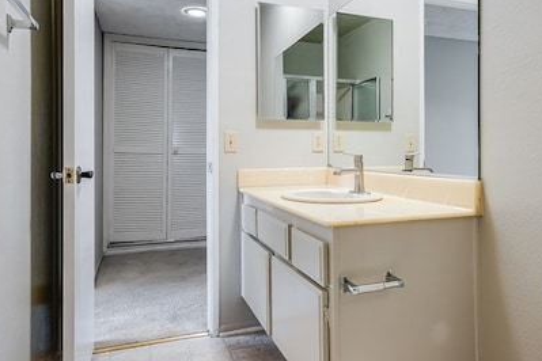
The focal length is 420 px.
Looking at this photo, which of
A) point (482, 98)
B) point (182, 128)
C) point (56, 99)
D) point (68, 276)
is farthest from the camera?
point (182, 128)

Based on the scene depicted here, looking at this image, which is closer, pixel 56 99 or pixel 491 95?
pixel 491 95

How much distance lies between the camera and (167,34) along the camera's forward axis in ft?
13.4

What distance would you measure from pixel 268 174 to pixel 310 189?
270mm

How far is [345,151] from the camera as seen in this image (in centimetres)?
223

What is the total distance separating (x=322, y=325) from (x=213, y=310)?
118cm

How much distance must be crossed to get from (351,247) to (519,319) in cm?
52

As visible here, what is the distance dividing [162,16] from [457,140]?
9.76 ft

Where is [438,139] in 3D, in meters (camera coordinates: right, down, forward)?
(0.63, -0.16, 1.50)

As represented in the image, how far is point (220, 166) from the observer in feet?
7.28

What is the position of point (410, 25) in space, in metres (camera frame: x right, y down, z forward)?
(0.58, -0.64, 1.64)

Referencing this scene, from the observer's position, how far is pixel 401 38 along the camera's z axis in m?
1.73

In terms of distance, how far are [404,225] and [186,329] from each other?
5.20 ft

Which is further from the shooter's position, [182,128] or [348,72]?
[182,128]

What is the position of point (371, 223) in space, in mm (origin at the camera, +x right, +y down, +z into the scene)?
(293, 122, 1195)

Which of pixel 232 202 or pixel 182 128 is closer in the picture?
pixel 232 202

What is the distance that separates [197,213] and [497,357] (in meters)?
3.54

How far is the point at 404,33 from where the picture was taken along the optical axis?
1.70 m

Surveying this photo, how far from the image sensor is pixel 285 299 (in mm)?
1548

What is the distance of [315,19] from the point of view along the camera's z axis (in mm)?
2324

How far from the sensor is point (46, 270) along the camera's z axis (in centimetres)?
180

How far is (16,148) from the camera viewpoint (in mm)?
1321

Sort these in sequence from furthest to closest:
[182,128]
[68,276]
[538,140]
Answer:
[182,128]
[68,276]
[538,140]
